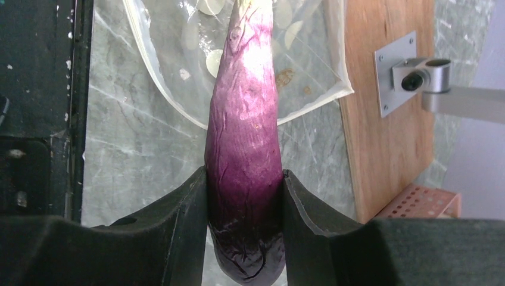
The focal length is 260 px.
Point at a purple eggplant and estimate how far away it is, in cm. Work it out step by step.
Pixel: (244, 125)
Edges: (205, 146), (278, 141)
Size in the image = sqrt((278 - 205)^2 + (146 - 141)^2) = 73 px
Real size ≈ 3.6 cm
Distance = focal length * real size / size in the image = 260 * 3.6 / 73 = 12.8 cm
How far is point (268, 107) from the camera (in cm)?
12.4
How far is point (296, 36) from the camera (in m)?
0.290
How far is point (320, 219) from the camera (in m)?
0.076
